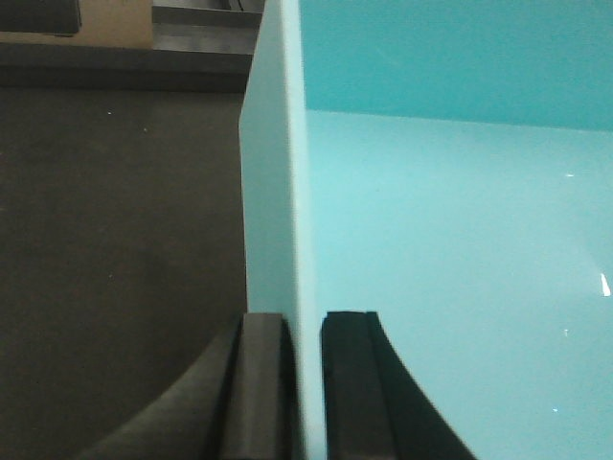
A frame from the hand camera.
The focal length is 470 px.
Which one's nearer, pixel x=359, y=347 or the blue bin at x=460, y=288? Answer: Pixel x=359, y=347, it seems.
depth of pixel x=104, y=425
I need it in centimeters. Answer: Looks like 45.4 centimeters.
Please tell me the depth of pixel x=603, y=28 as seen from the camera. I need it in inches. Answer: 8.8 inches, roughly.
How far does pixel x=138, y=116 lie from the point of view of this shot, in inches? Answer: Its depth is about 31.2 inches.
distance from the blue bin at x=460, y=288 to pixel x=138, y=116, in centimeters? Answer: 68.8 centimeters
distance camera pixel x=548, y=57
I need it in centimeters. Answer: It's about 23.0 centimeters away.
